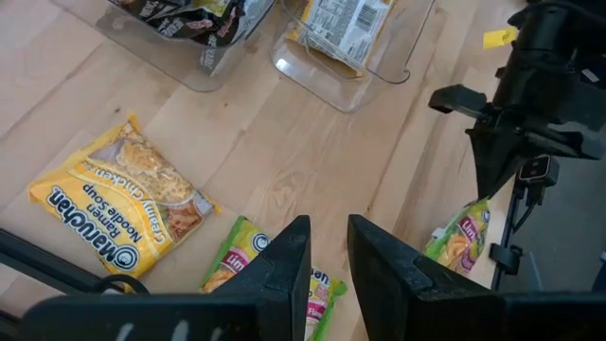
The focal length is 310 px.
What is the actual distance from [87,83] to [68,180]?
118mm

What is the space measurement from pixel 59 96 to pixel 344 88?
33.9cm

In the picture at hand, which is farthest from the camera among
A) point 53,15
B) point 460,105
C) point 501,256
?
point 501,256

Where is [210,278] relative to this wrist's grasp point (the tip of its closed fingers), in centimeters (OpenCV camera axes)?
(-10.4, 8.4, 19.2)

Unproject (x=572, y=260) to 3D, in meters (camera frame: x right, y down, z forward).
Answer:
(1.500, 0.492, 1.705)

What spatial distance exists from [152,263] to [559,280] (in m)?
2.077

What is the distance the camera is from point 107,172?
28.2 centimetres

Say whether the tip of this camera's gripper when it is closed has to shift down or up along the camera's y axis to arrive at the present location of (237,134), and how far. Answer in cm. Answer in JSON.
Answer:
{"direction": "up", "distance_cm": 6.7}

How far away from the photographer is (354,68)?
1.437 feet

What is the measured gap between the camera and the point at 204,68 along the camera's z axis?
375mm

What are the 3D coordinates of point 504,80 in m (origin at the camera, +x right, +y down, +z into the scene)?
(0.210, -0.099, 0.321)

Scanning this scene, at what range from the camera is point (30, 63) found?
314mm

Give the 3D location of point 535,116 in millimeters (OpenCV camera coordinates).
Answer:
(226, -55, 298)

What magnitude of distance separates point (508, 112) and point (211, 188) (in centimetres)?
32.6

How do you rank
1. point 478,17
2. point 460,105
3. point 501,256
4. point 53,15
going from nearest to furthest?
1. point 460,105
2. point 53,15
3. point 501,256
4. point 478,17

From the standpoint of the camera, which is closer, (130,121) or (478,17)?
(130,121)

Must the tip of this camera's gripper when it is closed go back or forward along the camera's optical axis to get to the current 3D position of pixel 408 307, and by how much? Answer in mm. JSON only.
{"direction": "back", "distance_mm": 50}

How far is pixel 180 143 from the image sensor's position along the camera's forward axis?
34.6cm

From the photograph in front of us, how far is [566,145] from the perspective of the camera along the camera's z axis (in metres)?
0.321

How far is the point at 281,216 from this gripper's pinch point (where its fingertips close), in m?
0.262

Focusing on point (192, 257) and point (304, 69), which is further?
point (304, 69)

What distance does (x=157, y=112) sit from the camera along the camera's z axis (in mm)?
346

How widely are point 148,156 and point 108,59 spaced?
13.7 cm

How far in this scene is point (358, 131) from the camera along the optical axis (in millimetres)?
434

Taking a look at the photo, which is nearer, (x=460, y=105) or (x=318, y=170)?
(x=460, y=105)

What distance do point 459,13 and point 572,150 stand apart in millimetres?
379

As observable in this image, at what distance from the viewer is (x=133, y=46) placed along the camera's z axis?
352 millimetres
